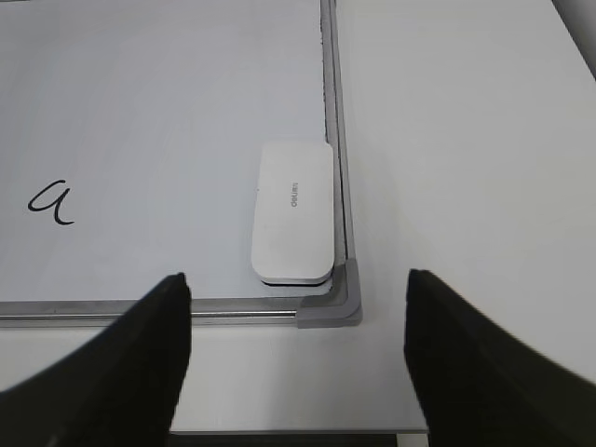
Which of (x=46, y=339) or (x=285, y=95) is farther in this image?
(x=285, y=95)

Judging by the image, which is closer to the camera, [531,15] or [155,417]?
[155,417]

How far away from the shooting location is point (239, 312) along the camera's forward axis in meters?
0.333

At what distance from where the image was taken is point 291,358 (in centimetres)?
32.2

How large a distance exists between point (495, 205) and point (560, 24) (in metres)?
0.270

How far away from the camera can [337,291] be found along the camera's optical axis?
33.5 cm

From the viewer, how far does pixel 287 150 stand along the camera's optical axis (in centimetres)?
38.8

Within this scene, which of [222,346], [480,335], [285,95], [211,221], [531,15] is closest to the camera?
[480,335]

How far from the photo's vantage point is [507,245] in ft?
1.186

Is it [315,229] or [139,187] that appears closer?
[315,229]

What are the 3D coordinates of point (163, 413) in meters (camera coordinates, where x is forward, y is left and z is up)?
(0.099, 0.029, -0.044)

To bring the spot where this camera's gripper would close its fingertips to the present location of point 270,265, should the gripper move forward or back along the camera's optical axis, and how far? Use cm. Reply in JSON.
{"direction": "forward", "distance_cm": 20.3}

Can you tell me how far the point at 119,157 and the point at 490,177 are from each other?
1.101ft

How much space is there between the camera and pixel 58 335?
1.111ft

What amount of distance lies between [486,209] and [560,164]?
0.086 metres

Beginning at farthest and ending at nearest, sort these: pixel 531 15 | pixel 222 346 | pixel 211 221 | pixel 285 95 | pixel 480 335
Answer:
1. pixel 531 15
2. pixel 285 95
3. pixel 211 221
4. pixel 222 346
5. pixel 480 335

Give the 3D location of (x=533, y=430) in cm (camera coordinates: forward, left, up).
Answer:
(6.3, -3.2, -3.1)

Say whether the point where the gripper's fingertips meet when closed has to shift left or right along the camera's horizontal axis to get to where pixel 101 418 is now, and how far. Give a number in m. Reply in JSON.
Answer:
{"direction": "left", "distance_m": 0.027}

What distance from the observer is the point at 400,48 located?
502 mm

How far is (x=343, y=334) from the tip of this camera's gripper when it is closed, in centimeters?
22.1

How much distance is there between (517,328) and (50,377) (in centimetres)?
32.3

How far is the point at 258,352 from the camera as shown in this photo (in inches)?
12.78

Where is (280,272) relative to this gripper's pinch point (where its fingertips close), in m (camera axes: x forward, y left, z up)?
(0.200, 0.012, -0.021)

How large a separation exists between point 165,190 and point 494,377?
36.5 cm

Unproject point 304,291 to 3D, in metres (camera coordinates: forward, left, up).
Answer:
(0.339, -0.003, -0.063)

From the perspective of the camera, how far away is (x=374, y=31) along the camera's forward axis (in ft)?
1.712

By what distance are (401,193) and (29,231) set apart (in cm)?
31.7
